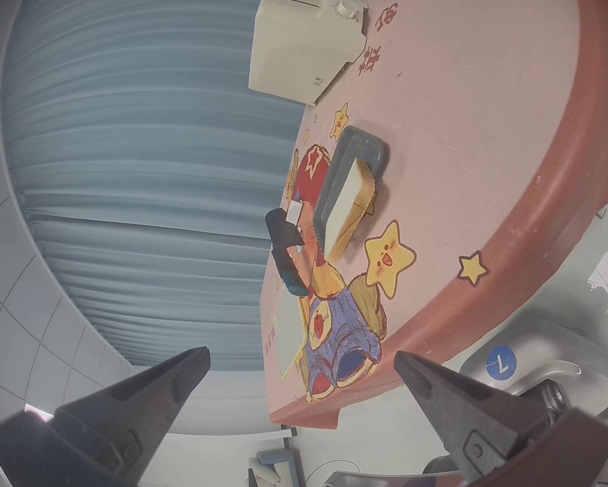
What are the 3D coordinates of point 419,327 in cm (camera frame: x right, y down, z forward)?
(8.6, 6.1, 12.7)

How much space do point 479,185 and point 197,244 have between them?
143.5 cm

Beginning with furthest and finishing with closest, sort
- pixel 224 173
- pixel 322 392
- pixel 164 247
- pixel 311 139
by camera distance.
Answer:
pixel 164 247 → pixel 224 173 → pixel 311 139 → pixel 322 392

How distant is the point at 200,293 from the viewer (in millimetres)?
1603

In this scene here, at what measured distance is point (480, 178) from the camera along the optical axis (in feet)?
0.30

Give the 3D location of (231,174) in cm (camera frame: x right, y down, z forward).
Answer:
(-40.2, -38.6, 104.5)

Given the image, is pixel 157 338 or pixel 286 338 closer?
pixel 286 338

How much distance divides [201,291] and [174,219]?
2.480 feet

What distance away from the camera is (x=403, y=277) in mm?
147

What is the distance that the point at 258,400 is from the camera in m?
2.89

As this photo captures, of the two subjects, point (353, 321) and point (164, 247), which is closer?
point (353, 321)

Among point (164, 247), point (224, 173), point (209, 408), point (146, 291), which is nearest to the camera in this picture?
point (224, 173)

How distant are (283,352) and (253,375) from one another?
11.490 ft

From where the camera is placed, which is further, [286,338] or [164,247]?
[164,247]

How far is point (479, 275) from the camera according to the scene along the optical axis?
0.09 meters

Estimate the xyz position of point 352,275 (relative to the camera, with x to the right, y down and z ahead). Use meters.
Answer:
(0.055, 0.036, 0.220)

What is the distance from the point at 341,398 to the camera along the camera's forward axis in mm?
236

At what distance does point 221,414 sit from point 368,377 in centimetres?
392.5

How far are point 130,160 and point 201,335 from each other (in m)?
1.98

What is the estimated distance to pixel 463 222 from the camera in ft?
0.34

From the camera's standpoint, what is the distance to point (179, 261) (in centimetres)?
133.6

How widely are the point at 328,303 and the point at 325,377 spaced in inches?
4.32

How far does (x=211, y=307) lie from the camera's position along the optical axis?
5.761 feet
